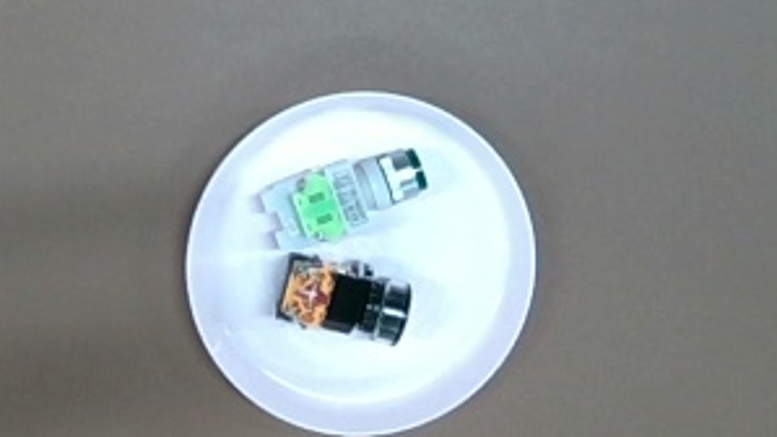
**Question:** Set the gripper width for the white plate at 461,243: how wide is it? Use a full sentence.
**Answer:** In reality, the white plate at 461,243 is 18.5 cm wide.

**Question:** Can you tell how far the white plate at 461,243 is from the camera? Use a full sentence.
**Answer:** The white plate at 461,243 sits 53.9 cm from the camera.

